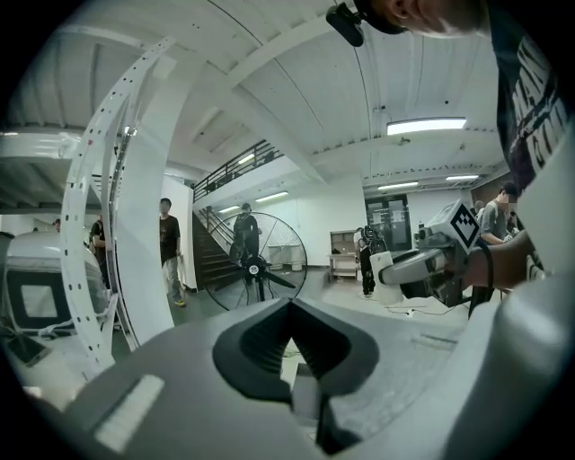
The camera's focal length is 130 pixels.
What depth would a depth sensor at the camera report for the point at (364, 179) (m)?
3.64 m
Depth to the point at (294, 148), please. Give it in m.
1.91 m
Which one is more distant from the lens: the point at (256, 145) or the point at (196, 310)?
The point at (256, 145)
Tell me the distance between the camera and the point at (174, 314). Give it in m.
1.42 m
